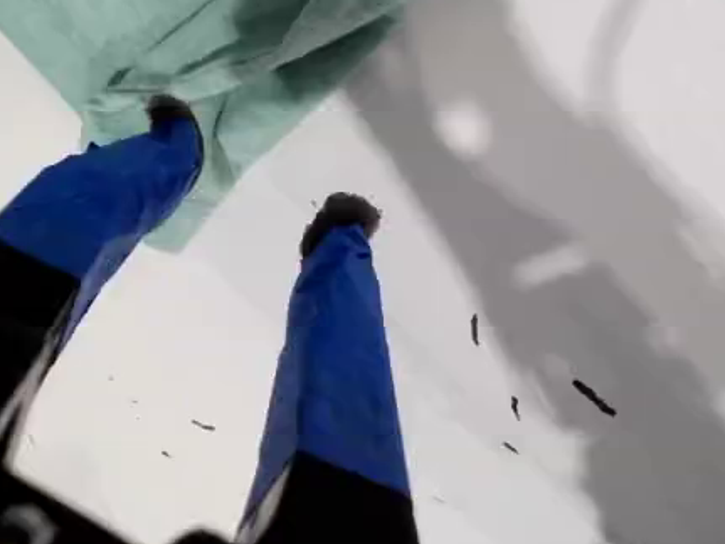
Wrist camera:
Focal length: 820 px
Q1. Seen from the camera, which is farther off, the spot at [613, 489] or the spot at [717, 283]?
A1. spot at [613, 489]

Q2. How distant is the spot at [567, 118] from the spot at [648, 0], in centimetres?
A2. 3.3

Q3. Please report the distance between the lens and the spot at [359, 144]. (in centimetres)
A3. 23.9

Q4. Could you figure out which of the spot at [648, 0] and the spot at [522, 376] is farther away?
A4. spot at [522, 376]

Q5. Find the distance between the spot at [603, 165] and the camera. (in centimetres)
A5. 21.6

